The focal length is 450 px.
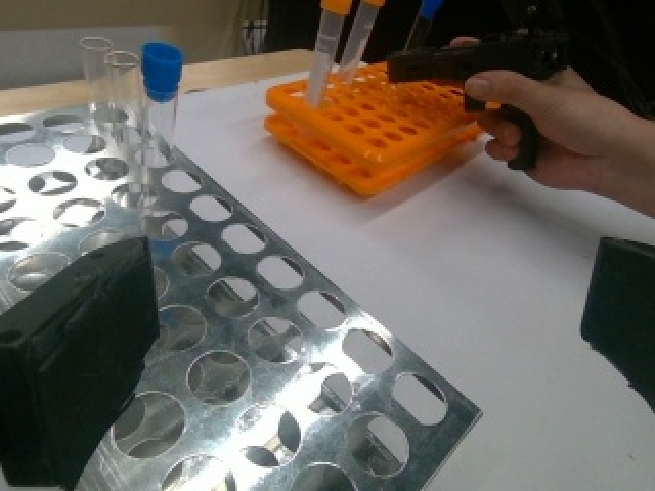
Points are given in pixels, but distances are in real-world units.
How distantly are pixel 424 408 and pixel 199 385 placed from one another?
13.9cm

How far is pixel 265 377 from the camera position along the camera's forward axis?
141mm

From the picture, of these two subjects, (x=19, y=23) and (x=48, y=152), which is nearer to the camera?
(x=48, y=152)

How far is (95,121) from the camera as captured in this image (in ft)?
0.74

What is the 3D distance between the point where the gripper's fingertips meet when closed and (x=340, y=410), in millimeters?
57

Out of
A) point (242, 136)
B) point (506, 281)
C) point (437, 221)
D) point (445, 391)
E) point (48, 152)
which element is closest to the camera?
point (445, 391)

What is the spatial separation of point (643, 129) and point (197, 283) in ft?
1.11

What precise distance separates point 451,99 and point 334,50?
0.17 meters

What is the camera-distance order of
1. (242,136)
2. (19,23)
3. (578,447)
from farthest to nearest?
(19,23) > (242,136) > (578,447)

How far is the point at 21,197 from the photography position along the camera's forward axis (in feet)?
0.57

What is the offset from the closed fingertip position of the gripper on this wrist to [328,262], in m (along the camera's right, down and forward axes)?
(-0.008, 0.010, 0.188)

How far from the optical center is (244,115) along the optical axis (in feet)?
1.40

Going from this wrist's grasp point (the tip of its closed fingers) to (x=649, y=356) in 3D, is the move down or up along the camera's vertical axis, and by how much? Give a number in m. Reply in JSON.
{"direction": "down", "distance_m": 0.018}

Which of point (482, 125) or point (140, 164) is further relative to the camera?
point (482, 125)

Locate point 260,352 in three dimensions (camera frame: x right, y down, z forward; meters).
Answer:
(-0.022, 0.036, 0.148)

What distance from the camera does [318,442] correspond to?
0.13m

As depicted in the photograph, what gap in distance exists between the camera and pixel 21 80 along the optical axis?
1.69 meters

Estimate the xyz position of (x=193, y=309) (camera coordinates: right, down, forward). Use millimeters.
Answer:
(-47, 22, 154)

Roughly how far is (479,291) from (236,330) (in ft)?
0.69

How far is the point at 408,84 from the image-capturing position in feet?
1.47

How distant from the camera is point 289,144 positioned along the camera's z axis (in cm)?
37.4

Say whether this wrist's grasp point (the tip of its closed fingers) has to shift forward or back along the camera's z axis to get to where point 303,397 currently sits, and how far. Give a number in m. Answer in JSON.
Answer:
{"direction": "forward", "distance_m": 0.027}

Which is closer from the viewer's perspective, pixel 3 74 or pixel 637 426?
pixel 637 426

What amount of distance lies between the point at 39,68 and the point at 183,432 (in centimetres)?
205.2

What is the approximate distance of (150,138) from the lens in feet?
0.70

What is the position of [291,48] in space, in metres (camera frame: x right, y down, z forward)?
(-0.117, -0.643, 1.442)

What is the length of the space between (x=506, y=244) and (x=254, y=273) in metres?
0.26
